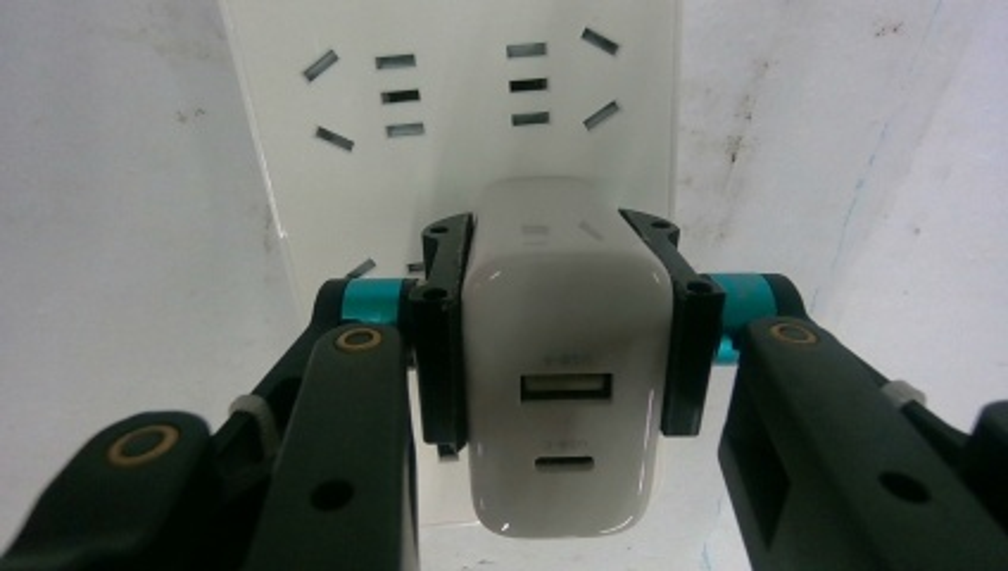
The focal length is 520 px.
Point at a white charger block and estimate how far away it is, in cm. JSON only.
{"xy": [569, 284], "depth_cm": 7.9}
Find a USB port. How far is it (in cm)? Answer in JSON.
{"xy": [543, 386], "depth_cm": 8.5}
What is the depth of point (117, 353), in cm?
15.1
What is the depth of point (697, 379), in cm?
8.5
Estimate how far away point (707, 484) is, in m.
0.179
